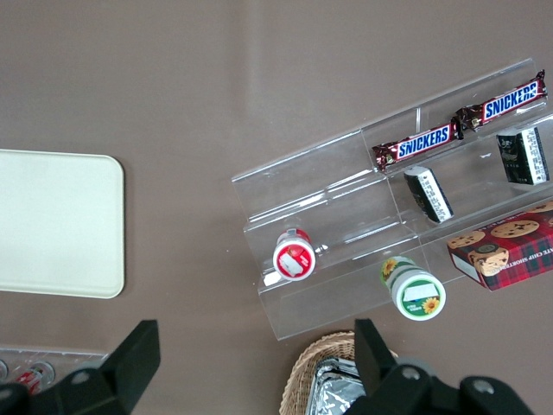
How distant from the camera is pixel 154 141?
578 mm

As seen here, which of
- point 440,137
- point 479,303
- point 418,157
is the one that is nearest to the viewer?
point 440,137

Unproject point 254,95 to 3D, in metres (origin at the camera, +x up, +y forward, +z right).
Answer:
(0.178, 0.557, -0.044)

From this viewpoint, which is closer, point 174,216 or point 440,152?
point 440,152

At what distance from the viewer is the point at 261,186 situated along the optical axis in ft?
1.886

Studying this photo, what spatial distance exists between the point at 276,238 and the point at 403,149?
242 millimetres

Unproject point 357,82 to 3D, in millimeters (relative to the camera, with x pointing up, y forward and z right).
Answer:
(195, 547, 120)

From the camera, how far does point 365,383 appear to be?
0.125 meters

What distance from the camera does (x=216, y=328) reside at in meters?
0.617

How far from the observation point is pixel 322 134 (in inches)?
21.97

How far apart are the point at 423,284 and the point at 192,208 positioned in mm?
391

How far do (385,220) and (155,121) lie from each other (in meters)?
0.419

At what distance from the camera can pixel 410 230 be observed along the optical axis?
0.549m

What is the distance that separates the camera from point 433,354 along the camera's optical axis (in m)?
0.604

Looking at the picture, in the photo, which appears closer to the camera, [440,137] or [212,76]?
[440,137]

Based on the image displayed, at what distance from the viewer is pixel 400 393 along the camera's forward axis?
93 millimetres

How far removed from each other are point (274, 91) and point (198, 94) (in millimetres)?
125

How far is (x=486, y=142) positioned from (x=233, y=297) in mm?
488

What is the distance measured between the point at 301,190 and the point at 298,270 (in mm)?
194

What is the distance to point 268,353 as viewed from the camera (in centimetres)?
61.8

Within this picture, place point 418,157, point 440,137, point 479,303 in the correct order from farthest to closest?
point 479,303 > point 418,157 > point 440,137

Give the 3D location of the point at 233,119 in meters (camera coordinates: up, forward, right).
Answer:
(0.140, 0.564, -0.079)
